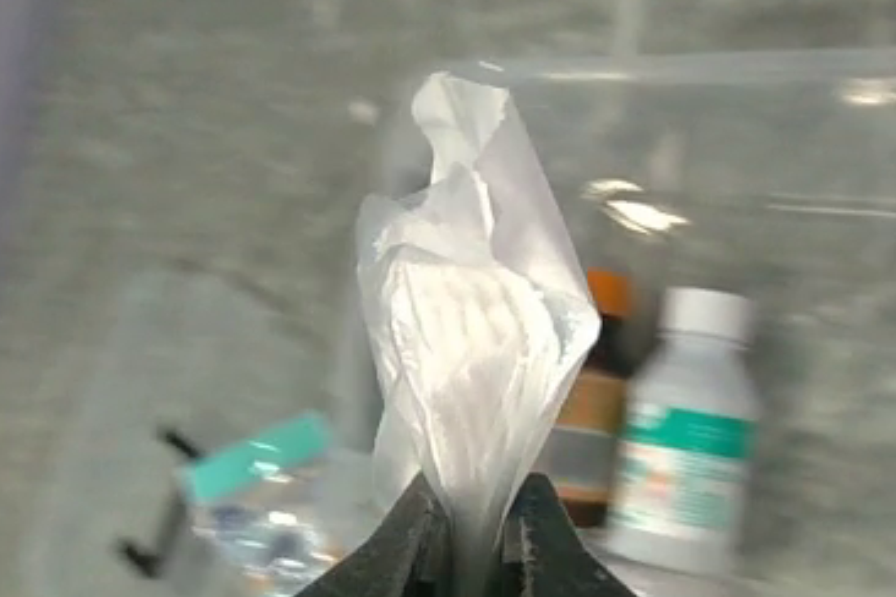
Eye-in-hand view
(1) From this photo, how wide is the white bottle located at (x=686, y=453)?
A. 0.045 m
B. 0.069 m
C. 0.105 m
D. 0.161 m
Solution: A.
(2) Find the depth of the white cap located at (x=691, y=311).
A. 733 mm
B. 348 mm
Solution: B.
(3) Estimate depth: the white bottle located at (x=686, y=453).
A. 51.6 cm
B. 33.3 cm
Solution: B.
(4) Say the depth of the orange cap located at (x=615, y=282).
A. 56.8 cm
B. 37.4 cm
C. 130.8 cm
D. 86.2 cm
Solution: B.
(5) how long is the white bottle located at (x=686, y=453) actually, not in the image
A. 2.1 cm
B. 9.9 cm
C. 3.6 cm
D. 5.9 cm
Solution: B.
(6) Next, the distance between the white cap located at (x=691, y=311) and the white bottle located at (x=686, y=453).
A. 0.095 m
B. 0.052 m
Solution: B.
